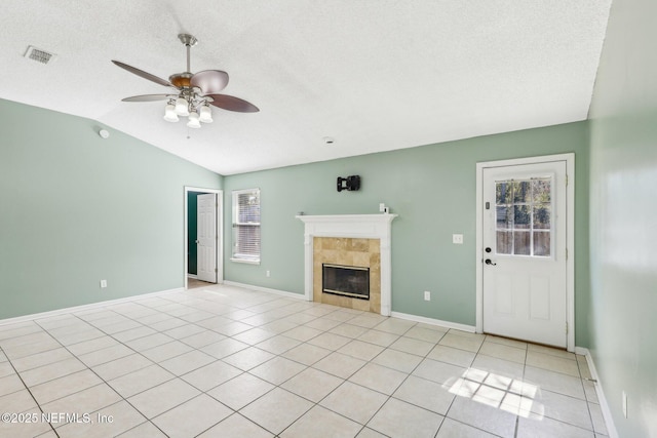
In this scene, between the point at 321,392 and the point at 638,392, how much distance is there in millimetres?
1955

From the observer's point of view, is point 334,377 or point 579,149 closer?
point 334,377

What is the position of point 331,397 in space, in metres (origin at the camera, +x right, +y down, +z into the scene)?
(0.02, 1.43, 2.43)

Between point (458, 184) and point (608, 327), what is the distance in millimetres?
2220

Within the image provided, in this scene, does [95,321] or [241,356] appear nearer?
[241,356]

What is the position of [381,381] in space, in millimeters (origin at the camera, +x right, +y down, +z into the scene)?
(468, 1437, 2680)

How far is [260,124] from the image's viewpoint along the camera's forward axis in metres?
4.18

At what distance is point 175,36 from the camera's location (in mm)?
2650

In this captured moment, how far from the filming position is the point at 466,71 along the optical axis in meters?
2.62

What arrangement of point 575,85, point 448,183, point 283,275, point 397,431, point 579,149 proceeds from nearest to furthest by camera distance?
point 397,431
point 575,85
point 579,149
point 448,183
point 283,275

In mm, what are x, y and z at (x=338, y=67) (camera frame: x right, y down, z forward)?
(89, -1388, 2764)

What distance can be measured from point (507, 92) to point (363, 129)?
1655 mm

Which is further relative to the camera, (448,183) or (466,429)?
(448,183)

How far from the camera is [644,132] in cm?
132

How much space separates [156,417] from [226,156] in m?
4.31

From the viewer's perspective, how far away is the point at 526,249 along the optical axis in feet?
11.6

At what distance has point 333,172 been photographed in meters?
5.18

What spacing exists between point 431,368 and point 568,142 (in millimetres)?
2821

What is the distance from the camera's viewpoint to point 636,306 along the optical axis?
143 centimetres

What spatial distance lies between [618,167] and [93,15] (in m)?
3.96

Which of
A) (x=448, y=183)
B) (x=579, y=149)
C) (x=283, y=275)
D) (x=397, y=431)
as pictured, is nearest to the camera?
(x=397, y=431)

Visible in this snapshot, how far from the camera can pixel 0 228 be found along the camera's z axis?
401cm

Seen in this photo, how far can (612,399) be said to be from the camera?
198 centimetres
